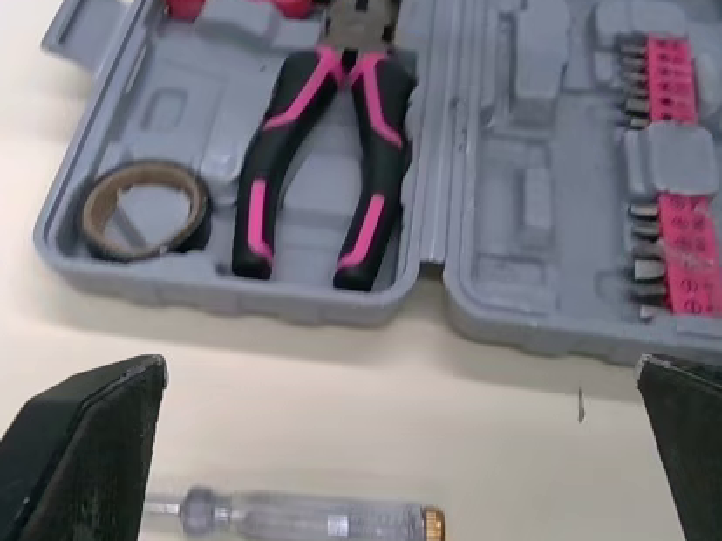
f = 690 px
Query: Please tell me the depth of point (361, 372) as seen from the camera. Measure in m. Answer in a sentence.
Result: The estimated depth of point (361, 372) from the camera is 0.213 m.
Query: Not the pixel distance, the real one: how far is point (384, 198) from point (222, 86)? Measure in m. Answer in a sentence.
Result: Measured point to point, point (384, 198) and point (222, 86) are 0.088 m apart.
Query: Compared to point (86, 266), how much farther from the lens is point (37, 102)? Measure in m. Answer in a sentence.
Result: With point (86, 266) set to zero depth, point (37, 102) sits at 0.067 m.
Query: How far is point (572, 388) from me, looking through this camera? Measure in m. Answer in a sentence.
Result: The image puts point (572, 388) at a depth of 0.212 m.
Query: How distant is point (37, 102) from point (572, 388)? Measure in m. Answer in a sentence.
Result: The Euclidean distance from point (572, 388) to point (37, 102) measures 0.228 m.
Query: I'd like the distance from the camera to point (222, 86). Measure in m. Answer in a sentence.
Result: Relative to the camera, point (222, 86) sits at a depth of 0.267 m.
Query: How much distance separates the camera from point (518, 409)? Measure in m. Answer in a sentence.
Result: From where the picture was taken, point (518, 409) is about 0.208 m away.
